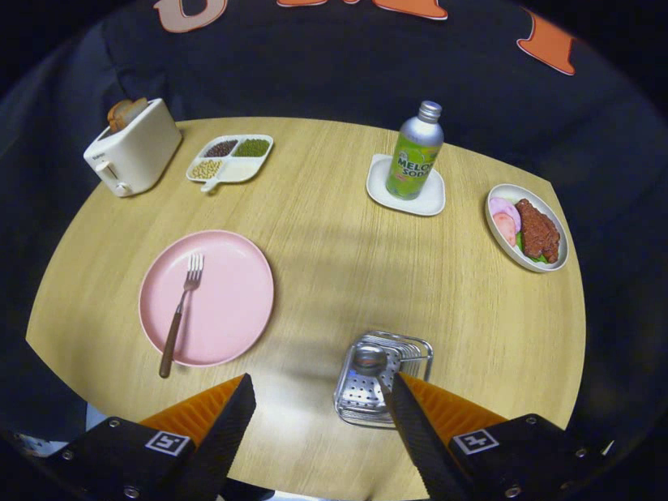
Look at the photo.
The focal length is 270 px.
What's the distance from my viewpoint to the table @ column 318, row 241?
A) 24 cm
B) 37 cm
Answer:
B)
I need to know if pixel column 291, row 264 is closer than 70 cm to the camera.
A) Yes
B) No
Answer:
A)
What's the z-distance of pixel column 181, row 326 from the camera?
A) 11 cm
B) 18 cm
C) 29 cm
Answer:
C)
